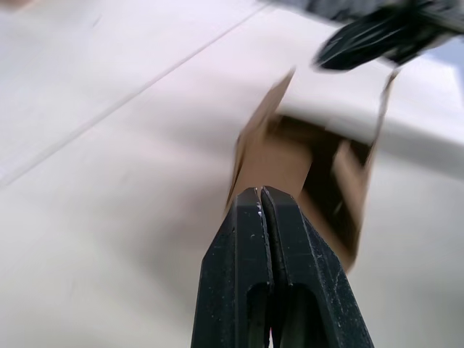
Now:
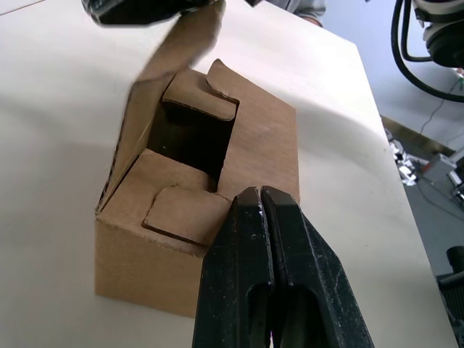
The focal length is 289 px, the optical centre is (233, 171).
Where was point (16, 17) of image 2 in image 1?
[170, 74]
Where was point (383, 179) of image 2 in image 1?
out of view
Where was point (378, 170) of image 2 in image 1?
out of view
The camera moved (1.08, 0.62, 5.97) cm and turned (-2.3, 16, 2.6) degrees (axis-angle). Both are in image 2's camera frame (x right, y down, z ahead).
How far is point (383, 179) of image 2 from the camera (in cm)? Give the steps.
Same point in image 1: out of view, so can't triangulate
Depth by eye ≈ 24.6 cm
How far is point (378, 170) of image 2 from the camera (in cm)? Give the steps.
Same point in image 1: out of view, so can't triangulate
Depth by eye ≈ 25.3 cm
